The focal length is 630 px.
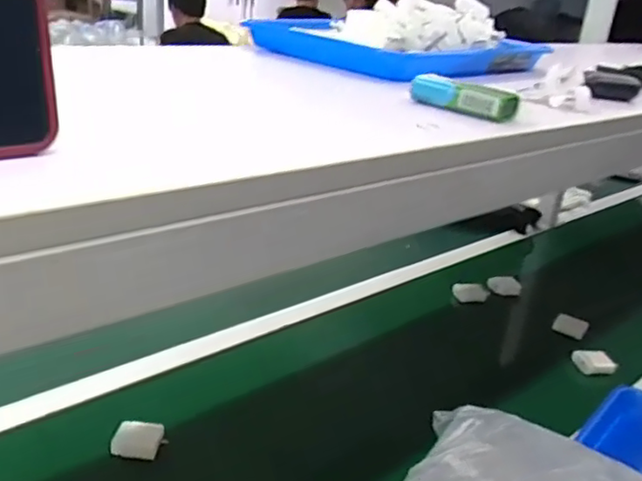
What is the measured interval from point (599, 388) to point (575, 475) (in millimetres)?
566

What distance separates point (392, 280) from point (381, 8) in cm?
55.2

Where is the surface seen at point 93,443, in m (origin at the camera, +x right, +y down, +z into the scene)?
(-0.248, 0.221, 0.685)

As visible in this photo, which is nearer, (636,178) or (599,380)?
(599,380)

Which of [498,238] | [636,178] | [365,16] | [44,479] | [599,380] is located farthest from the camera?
[636,178]

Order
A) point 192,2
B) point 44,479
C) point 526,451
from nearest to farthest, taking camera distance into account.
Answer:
point 526,451
point 44,479
point 192,2

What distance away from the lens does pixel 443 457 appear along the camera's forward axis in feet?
1.67

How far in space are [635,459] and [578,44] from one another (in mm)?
882

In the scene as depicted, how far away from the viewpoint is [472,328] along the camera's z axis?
3.585ft

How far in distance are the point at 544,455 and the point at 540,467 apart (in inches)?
0.85

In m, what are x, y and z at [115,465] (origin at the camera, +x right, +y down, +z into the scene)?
(-0.221, 0.242, 0.675)

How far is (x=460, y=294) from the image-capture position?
1093mm

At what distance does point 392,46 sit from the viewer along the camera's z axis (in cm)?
66.4

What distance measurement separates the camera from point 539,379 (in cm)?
103.8

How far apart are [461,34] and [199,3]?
233.5cm

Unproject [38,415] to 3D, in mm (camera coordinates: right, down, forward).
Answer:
(-315, 195, 700)

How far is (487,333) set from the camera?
1.09m

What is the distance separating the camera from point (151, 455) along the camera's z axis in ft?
2.25

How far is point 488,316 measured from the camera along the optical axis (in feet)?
3.58

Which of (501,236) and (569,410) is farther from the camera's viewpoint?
(501,236)

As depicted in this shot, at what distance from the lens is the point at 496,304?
109.2 centimetres

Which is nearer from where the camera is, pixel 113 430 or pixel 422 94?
pixel 422 94

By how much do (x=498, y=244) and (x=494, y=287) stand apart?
26.4 cm
